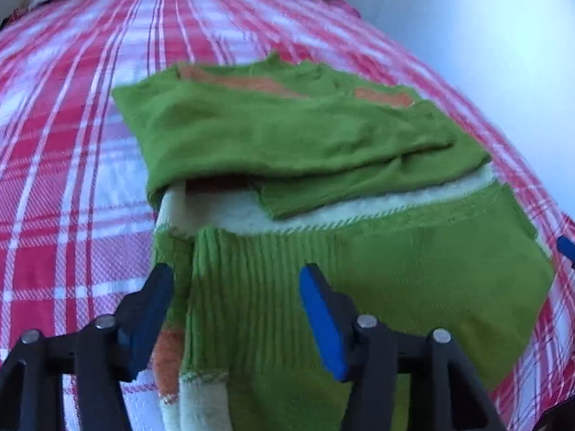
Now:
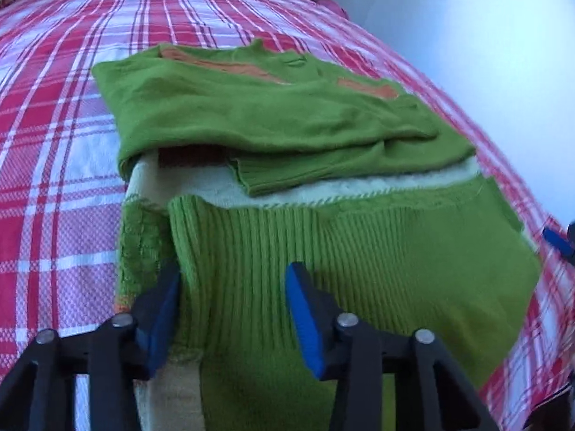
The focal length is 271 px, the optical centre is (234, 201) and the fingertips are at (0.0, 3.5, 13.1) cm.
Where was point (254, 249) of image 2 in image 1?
[276, 273]
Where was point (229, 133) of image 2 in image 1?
[250, 160]
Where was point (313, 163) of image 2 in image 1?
[333, 184]
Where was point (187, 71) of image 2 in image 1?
[206, 92]
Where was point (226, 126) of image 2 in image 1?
[247, 152]
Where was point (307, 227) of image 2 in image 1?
[326, 250]
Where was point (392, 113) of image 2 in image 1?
[408, 123]
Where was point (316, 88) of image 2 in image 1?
[333, 103]
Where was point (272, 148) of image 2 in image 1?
[292, 172]
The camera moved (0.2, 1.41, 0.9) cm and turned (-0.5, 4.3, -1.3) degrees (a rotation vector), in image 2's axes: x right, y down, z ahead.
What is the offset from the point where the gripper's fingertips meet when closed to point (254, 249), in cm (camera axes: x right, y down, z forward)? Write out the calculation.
Match in image 1: (276, 273)
Lens distortion: too large to triangulate
Estimated depth ≈ 13.2 cm
Right of the camera = (x - centre x) · depth / focal length = (254 - 234) · 13.2 / 271 = 1.0 cm
Down from the camera = (y - centre y) · depth / focal length = (249 - 201) · 13.2 / 271 = 2.3 cm
Offset = (right, down, depth) - fingertips = (1.0, 2.3, 13.2) - (0.0, 3.5, 13.1) = (1.0, -1.2, 0.1) cm
Is that point where the fingertips would close? maybe
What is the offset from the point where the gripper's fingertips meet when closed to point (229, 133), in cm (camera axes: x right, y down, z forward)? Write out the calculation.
Match in image 1: (250, 160)
Lens distortion: small
Corrected for the turn = (250, 160) rotated by (0.5, -4.3, 1.3) degrees = (231, 158)
Shift in y = 158 - 133 = 25 px
Pixels from centre = 158 - 201 = -43 px
Depth = (focal length · move down - pixels from centre · move ahead) / shift = (271 · 1.41 - (-43) · 0.9) / 25 = (382.11 - (-38.7)) / 25 = 420.81 / 25 = 16.8 cm
Right of the camera = (x - centre x) · depth / focal length = (229 - 234) · 16.8 / 271 = -0.3 cm
Down from the camera = (y - centre y) · depth / focal length = (133 - 201) · 16.8 / 271 = -4.2 cm
Offset = (right, down, depth) - fingertips = (-0.3, -4.2, 16.8) - (0.0, 3.5, 13.1) = (-0.3, -7.7, 3.7) cm
Is that point where the fingertips would close? no
